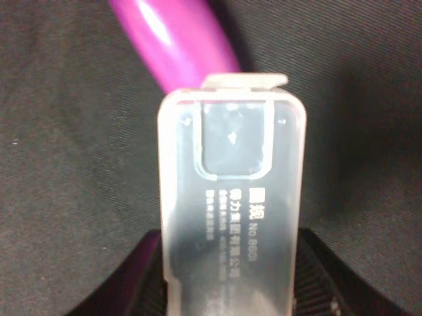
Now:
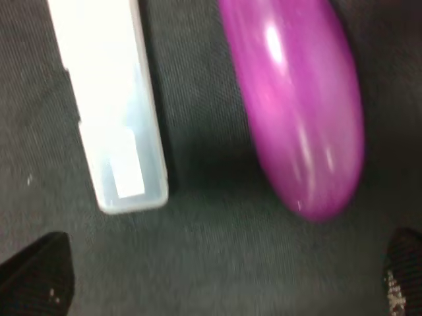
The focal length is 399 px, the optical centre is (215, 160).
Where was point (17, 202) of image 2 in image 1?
[1, 154]
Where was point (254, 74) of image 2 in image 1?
[123, 16]
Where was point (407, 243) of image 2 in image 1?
on the gripper
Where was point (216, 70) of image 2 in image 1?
[117, 27]
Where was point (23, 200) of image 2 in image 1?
[5, 152]
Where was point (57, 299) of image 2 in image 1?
on the gripper
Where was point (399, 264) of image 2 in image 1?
on the gripper
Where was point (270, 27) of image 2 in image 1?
out of view
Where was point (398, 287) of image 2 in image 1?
on the gripper
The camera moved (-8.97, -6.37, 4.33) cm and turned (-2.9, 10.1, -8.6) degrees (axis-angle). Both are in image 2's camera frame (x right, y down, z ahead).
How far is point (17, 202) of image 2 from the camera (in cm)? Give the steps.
Same point in image 1: (1, 154)
Lens distortion: small
With the camera's turn undone = (1, 154) rotated by (2.9, -10.1, 8.6) degrees = (-96, 90)
Disparity in x = -96 - 17 = -113 px
Pixels from centre = -96 - 215 = -311 px
Depth = (focal length · move right - pixels from centre · move ahead) / disparity = (399 · (-8.97) - (-311) · 4.33) / (-113) = (-3579.03 - (-1346.63)) / (-113) = -2232.4 / (-113) = 19.8 cm
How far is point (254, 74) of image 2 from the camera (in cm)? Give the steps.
Same point in image 1: (123, 16)
Lens distortion: small
With the camera's turn undone = (123, 16) rotated by (2.9, -10.1, 8.6) degrees = (69, -35)
Disparity in x = 69 - 254 = -185 px
Pixels from centre = 69 - 215 = -146 px
Depth = (focal length · move right - pixels from centre · move ahead) / disparity = (399 · (-8.97) - (-146) · 4.33) / (-185) = (-3579.03 - (-632.18)) / (-185) = -2946.85 / (-185) = 15.9 cm
